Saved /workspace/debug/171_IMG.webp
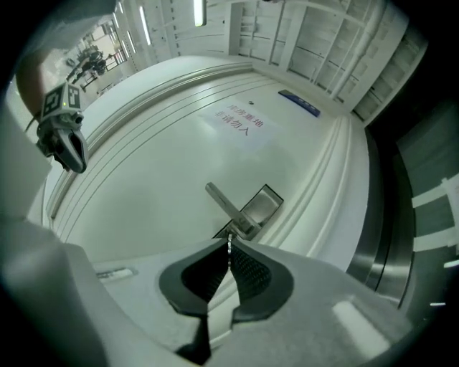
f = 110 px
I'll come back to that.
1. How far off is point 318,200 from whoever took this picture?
About 24 centimetres.
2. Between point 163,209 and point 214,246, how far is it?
Around 24 centimetres, point to point.
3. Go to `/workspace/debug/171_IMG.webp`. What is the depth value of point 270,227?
It's roughly 25 centimetres from the lens.
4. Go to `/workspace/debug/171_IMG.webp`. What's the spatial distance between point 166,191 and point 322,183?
Around 45 centimetres.
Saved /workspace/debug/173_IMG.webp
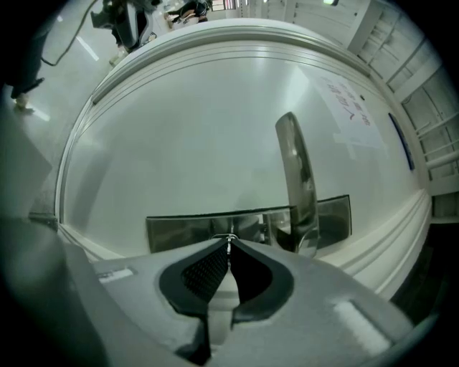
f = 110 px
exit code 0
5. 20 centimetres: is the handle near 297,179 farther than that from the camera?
no
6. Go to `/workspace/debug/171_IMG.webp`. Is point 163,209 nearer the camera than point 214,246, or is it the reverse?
It's point 214,246.
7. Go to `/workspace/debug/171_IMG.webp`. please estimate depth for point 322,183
Looks like 26 centimetres.
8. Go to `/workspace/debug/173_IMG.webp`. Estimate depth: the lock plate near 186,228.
The depth is 13 centimetres.
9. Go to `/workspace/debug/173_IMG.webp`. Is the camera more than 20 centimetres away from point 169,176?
no
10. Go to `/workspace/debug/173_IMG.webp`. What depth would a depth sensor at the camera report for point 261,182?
About 14 centimetres.
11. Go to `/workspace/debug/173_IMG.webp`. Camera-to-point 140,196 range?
15 centimetres or so.
